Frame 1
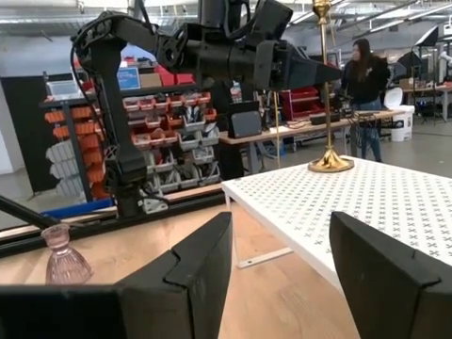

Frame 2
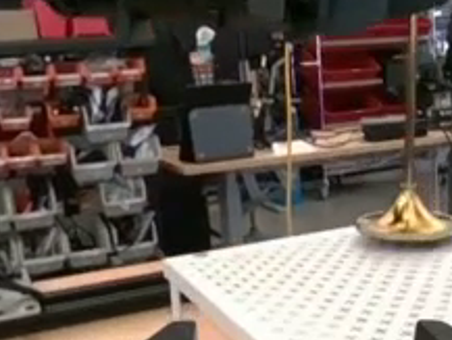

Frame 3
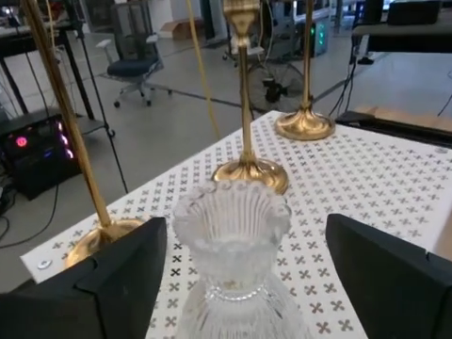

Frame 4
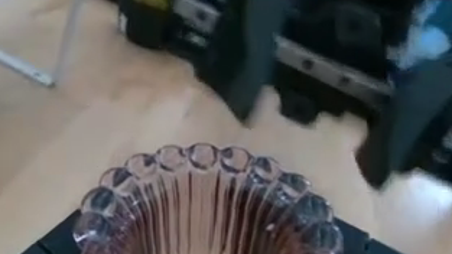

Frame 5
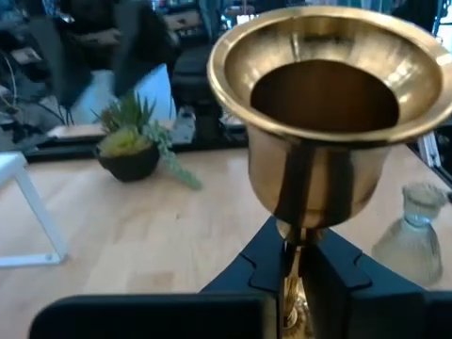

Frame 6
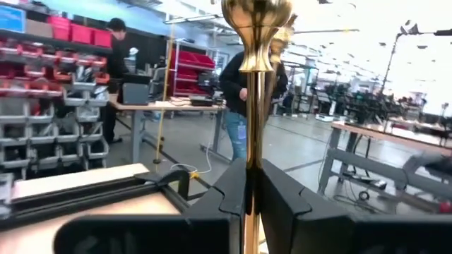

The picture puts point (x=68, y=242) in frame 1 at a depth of 50 centimetres.
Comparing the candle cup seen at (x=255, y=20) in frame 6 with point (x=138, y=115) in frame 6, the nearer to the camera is the candle cup seen at (x=255, y=20) in frame 6.
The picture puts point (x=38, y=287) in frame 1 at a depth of 4 centimetres.
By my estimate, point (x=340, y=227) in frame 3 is 10 centimetres from the camera.
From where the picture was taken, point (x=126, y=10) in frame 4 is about 53 centimetres away.
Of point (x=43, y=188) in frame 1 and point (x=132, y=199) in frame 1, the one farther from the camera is point (x=43, y=188) in frame 1.
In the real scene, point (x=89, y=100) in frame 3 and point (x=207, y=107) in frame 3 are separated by 131 centimetres, point to point.
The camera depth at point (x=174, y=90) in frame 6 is 488 centimetres.
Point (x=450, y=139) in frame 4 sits 25 centimetres from the camera.
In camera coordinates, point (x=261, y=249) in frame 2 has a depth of 44 centimetres.
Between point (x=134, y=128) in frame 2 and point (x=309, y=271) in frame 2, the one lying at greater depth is point (x=134, y=128) in frame 2.
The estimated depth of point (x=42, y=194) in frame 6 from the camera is 47 centimetres.
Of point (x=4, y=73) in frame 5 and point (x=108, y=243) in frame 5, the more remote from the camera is point (x=4, y=73) in frame 5.
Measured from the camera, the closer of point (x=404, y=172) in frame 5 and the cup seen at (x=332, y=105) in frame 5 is the cup seen at (x=332, y=105) in frame 5.
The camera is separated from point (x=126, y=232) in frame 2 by 240 centimetres.
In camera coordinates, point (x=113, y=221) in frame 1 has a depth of 69 centimetres.
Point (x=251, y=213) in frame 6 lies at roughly 9 centimetres from the camera.
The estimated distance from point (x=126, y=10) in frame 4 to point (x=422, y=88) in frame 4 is 39 centimetres.
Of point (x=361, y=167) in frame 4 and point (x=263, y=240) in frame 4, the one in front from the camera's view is point (x=263, y=240) in frame 4.
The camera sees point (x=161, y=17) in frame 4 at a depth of 53 centimetres.
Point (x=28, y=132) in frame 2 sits 232 centimetres from the camera.
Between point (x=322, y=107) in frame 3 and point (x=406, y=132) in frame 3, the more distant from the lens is point (x=322, y=107) in frame 3.
